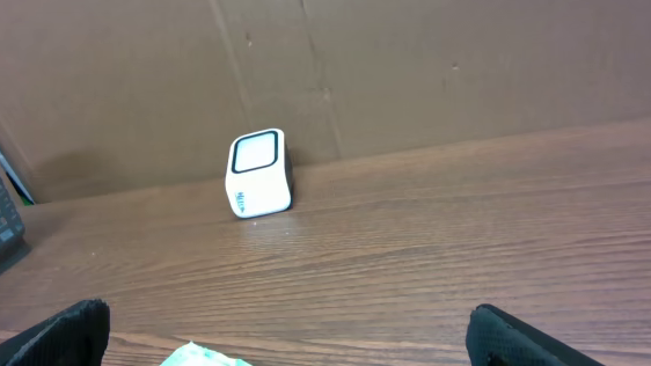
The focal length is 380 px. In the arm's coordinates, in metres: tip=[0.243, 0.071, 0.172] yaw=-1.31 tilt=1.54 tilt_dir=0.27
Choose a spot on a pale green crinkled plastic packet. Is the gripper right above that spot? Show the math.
Pale green crinkled plastic packet: at (194, 365)
Spot straight below the gripper: below the image
Offset right in the image ≈ -0.120 m
Offset up in the image ≈ 0.126 m
Image right, in the arm's axes = (cos(yaw), sin(yaw)) = (cos(-1.31), sin(-1.31)) = (0.258, -0.966)
Image up, in the arm's axes = (-sin(yaw), cos(yaw)) = (0.966, 0.258)
Move = offset right × image right + offset up × image up = -0.120 × (0.258, -0.966) + 0.126 × (0.966, 0.258) = (0.091, 0.148) m
Target = tip + move = (0.243, 0.071) + (0.091, 0.148) = (0.334, 0.219) m
Length of the move = √(0.091² + 0.148²) = 0.174 m
Lined up (within 0.02 m)? 0.174 ≥ 0.02, so no
